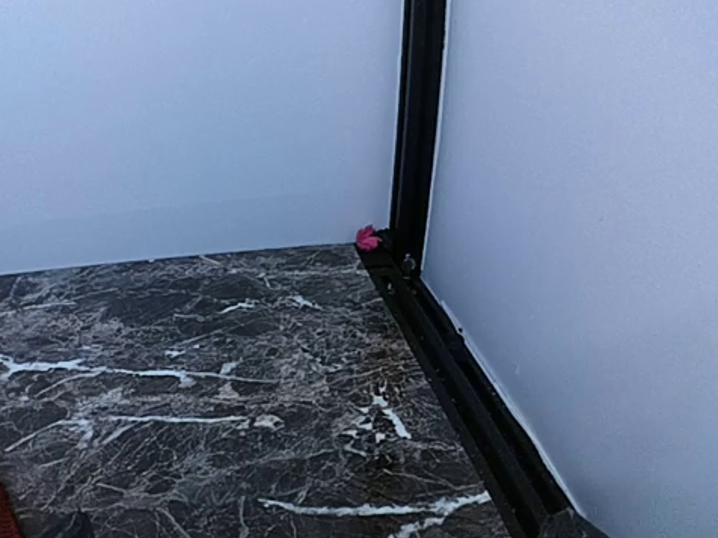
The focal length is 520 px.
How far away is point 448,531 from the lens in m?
0.226

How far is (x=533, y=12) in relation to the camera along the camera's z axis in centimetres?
30.9

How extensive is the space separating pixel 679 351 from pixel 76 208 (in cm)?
48.7

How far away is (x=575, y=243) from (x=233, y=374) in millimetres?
232

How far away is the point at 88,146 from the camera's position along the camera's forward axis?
0.413 m

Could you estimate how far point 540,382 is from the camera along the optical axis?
0.343m

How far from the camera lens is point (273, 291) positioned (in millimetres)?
411

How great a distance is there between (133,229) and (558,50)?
397 mm

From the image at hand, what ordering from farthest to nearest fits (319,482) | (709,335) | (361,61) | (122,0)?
(361,61), (122,0), (319,482), (709,335)

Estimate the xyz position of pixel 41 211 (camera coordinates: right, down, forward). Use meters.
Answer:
(-0.300, -0.057, 0.425)

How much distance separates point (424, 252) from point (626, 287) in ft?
0.924

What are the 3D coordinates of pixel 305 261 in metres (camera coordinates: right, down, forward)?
(-0.048, -0.007, 0.459)

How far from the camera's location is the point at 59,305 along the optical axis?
0.374 m

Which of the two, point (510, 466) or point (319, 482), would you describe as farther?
point (510, 466)

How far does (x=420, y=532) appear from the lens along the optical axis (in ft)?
0.738

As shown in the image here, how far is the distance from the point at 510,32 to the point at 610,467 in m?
0.298

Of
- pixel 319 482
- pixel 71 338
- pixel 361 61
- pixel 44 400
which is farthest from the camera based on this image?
pixel 361 61

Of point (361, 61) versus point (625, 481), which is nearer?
point (625, 481)

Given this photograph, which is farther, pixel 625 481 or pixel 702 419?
pixel 625 481

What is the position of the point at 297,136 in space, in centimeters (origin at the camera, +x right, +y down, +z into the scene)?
(-5.6, -12.5, 47.2)

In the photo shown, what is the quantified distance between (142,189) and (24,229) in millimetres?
128

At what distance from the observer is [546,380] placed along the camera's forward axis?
337mm

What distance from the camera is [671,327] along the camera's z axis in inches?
8.95
